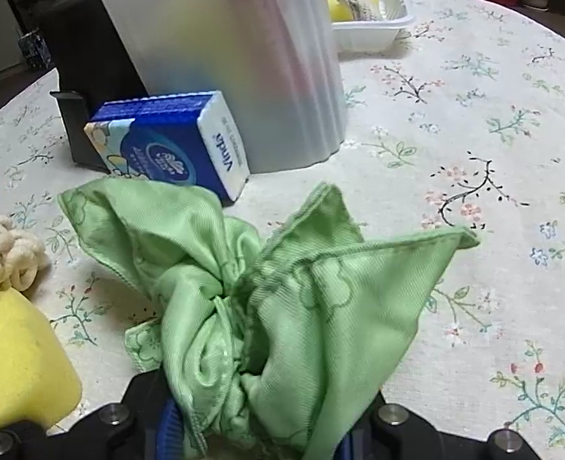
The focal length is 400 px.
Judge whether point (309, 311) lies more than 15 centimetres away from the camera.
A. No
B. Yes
A
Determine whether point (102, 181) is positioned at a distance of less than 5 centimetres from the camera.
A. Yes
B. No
B
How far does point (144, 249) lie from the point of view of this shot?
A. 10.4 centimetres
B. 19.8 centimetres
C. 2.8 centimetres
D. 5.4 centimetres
A
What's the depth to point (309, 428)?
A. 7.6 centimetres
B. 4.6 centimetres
A
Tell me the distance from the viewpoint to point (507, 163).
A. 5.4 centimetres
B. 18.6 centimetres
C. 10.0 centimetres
B
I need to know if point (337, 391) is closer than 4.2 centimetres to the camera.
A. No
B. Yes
A
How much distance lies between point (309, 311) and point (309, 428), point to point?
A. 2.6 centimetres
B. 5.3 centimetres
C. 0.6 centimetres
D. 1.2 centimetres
A
